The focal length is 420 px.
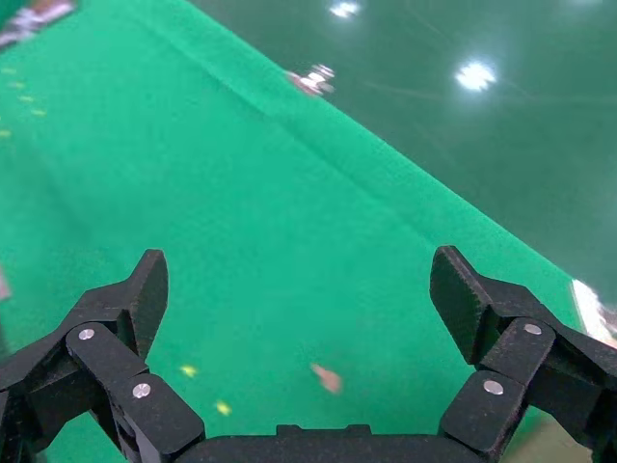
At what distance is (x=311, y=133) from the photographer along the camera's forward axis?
0.602 meters

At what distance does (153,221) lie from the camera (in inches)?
22.71

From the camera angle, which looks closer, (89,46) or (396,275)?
(396,275)

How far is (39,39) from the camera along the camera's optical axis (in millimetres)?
855

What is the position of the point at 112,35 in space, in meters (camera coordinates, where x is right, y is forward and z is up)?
(-0.394, 0.813, 0.394)

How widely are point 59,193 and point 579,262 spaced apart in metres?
0.704

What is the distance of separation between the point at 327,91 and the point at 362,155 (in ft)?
0.449

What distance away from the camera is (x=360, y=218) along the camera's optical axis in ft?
1.723

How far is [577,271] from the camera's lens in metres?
0.458

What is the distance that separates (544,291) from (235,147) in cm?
43.2

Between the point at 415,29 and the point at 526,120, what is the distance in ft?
0.766

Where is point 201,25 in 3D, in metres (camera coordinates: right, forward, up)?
(-0.203, 0.777, 0.387)

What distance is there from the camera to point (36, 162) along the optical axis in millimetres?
675

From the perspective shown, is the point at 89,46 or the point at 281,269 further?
the point at 89,46

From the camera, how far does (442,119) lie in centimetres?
57.8

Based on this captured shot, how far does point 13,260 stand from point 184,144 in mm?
306

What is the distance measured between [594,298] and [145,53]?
2.579ft

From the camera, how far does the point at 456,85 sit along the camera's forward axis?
60.1 centimetres

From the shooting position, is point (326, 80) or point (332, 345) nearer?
point (332, 345)

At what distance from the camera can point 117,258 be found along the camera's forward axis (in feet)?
1.824

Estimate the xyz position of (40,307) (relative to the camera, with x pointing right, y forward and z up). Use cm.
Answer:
(-36.4, 53.8, -10.3)
